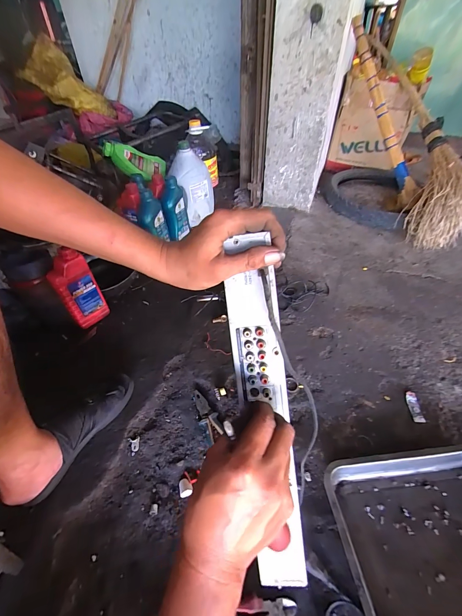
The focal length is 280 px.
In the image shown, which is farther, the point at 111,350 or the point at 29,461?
the point at 111,350

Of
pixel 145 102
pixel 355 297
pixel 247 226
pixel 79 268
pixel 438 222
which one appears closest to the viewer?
pixel 247 226

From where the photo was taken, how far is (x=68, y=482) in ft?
1.786

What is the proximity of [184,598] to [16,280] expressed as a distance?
2.617 ft

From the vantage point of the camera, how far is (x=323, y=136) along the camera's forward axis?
1055 mm

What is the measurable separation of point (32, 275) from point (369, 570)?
93.9 cm

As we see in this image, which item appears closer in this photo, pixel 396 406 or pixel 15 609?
pixel 15 609

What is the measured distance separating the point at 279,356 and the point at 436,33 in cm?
212.0

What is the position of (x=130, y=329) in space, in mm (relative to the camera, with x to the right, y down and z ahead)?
(-296, 65, 830)

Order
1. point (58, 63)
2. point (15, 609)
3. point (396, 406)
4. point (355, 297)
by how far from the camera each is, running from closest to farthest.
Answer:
point (15, 609) < point (396, 406) < point (355, 297) < point (58, 63)

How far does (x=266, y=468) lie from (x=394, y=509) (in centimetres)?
45.7

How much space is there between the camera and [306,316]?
0.829 meters

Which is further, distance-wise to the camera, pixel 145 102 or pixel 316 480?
pixel 145 102

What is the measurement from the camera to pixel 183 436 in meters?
0.614

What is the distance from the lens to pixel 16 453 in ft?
1.456

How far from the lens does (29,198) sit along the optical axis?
0.283 metres

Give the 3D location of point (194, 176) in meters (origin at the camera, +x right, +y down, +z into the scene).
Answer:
(-0.145, -0.520, 1.111)

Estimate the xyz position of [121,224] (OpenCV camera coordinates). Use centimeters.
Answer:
(-12.1, -9.3, 31.0)

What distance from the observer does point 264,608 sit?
425 mm

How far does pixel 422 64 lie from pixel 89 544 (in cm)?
207.0

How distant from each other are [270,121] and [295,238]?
45.0cm

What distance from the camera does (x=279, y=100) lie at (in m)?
1.010

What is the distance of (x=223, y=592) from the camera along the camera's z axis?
0.731ft
